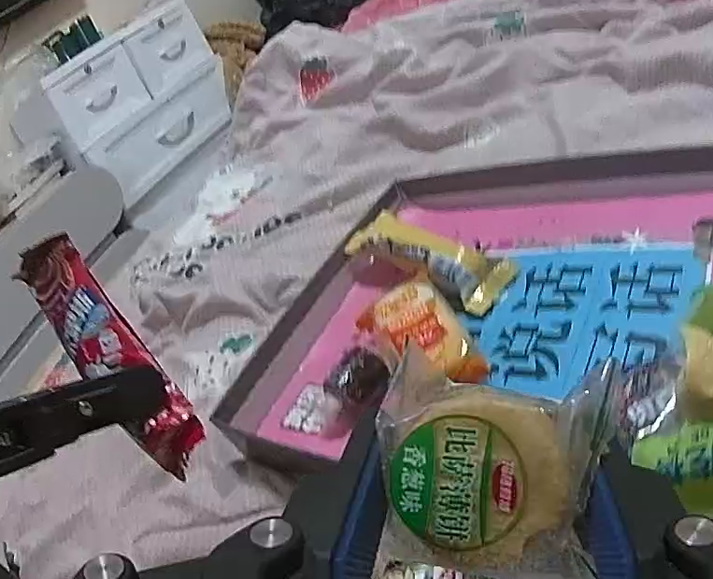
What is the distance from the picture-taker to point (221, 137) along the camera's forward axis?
5.379 feet

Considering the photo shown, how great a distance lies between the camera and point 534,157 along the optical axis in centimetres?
40.9

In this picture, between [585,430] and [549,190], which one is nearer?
[585,430]

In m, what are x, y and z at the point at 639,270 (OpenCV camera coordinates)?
(0.146, -0.010, 0.272)

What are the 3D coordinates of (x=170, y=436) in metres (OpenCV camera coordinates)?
(-0.076, 0.057, 0.215)

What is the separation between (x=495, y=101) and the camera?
496mm

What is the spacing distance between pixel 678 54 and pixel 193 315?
444 millimetres

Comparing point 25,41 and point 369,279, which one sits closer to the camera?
point 369,279

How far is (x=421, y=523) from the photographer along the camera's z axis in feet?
0.320

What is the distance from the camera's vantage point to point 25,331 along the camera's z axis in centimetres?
114.4

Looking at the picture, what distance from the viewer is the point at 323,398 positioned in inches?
12.58

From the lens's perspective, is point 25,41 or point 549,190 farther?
point 25,41

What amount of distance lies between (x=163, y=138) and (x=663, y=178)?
1.439 meters

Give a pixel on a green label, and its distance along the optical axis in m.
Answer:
(474,477), 0.095 m

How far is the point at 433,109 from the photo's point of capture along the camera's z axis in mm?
516

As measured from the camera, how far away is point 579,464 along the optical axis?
0.091 metres

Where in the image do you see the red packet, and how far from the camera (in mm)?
(100, 337), 215 mm

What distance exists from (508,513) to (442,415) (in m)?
0.021

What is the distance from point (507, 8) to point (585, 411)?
0.622 m
